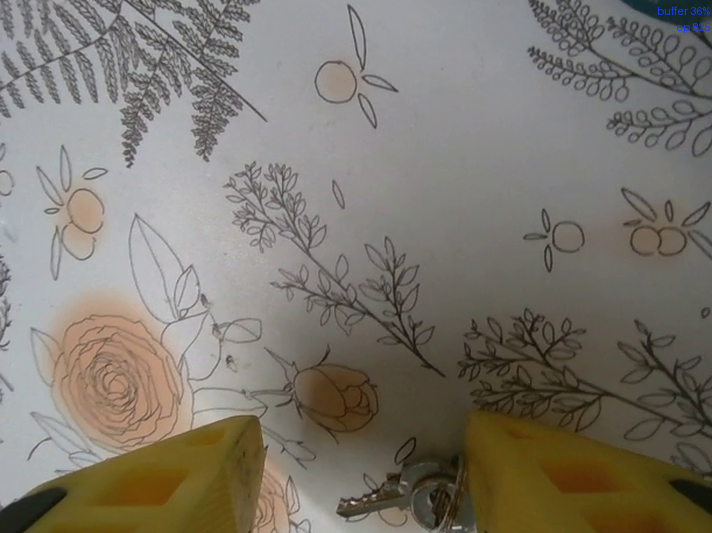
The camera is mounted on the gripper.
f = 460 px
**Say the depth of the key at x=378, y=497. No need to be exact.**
4 inches

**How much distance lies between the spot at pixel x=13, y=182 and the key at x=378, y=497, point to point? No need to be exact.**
5 inches

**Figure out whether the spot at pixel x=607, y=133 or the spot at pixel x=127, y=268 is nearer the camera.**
the spot at pixel x=607, y=133

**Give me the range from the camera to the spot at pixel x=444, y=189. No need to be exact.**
3 inches

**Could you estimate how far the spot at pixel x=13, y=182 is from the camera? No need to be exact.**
4 inches

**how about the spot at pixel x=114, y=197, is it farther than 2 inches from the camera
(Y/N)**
Y

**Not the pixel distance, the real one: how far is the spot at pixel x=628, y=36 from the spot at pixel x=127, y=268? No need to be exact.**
4 inches

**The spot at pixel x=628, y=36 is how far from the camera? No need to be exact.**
3 inches

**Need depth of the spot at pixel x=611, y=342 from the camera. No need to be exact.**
3 inches

